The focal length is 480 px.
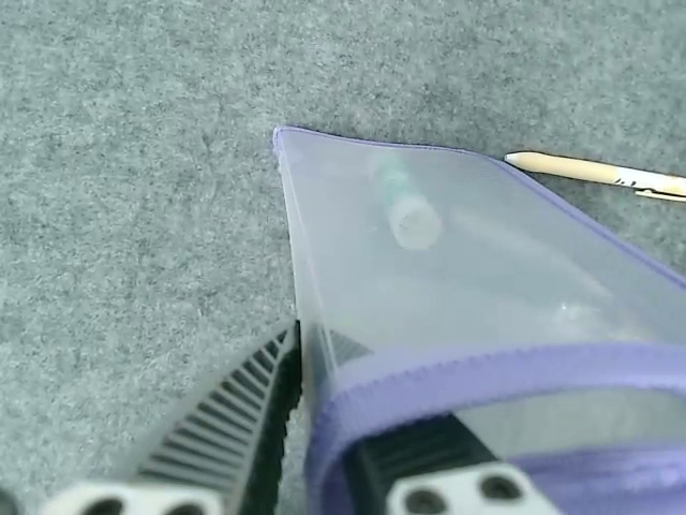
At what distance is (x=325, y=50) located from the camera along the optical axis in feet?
0.924

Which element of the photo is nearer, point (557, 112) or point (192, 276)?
point (192, 276)

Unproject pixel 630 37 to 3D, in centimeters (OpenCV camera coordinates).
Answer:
(18.2, -13.9, 30.4)

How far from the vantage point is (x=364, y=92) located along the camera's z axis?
283 millimetres

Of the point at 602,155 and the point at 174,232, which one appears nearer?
the point at 174,232

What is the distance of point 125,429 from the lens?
0.261 m

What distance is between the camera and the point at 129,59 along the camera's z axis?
0.882 feet

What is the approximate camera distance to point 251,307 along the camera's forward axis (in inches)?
10.65

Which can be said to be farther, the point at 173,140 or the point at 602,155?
the point at 602,155

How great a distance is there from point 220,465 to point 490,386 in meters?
0.050

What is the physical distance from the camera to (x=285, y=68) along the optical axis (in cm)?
27.8

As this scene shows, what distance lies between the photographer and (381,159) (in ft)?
0.871

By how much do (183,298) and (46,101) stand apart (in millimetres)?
130

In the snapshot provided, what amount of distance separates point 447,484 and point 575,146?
0.276 meters

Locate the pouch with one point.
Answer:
[450, 290]

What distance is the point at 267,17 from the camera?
278 millimetres

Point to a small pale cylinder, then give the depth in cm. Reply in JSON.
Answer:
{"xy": [405, 205], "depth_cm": 23.8}

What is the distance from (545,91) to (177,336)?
25.9 centimetres

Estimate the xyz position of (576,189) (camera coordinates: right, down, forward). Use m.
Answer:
(0.143, -0.042, 0.295)
